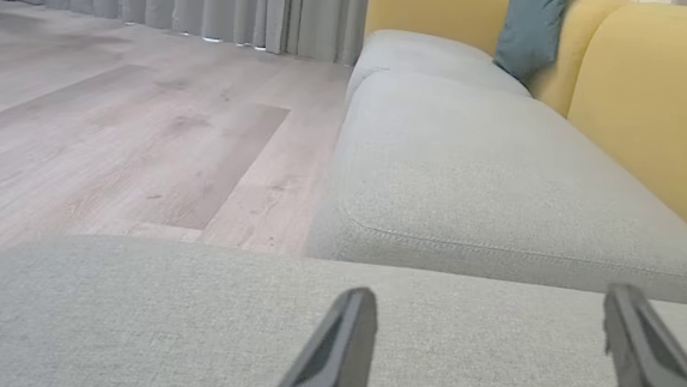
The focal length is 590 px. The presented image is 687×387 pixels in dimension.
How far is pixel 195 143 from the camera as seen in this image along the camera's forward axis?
1922mm

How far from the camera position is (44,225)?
129.8 centimetres

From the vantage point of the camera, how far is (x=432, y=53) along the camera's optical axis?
2052 mm

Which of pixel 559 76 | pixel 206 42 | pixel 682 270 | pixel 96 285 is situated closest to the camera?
pixel 96 285

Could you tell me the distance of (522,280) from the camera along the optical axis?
2.149ft

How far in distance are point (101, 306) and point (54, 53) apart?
265.3 cm

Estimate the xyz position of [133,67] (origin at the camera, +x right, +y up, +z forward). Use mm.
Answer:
(-844, 512, 2747)

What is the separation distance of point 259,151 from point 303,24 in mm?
2030

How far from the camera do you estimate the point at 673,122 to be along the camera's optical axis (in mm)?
1001

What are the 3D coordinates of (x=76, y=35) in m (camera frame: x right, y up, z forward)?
(-1.237, 0.739, 3.208)

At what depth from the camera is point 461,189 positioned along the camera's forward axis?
0.744m

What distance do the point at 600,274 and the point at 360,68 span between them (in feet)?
4.586

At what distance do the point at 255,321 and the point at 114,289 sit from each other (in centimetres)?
10.2

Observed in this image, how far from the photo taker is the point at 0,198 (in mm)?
1394

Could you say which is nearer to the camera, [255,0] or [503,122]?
[503,122]

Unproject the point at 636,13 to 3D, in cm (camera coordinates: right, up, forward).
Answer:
(71.1, 45.1, 136.5)

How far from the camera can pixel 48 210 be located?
1.365 m

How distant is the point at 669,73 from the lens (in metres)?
1.066

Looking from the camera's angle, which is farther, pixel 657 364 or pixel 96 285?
pixel 96 285

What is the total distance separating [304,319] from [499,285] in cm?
19.1

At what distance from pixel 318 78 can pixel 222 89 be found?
2.367ft

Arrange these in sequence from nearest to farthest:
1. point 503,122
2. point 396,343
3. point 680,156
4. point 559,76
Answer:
point 396,343
point 680,156
point 503,122
point 559,76

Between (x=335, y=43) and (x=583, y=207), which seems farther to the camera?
(x=335, y=43)
